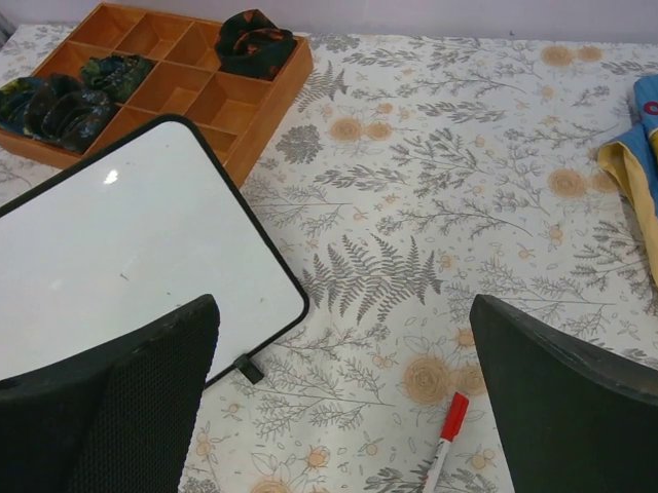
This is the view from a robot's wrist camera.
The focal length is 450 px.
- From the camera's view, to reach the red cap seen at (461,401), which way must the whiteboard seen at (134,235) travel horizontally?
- right
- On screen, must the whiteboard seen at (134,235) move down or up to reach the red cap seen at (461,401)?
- down
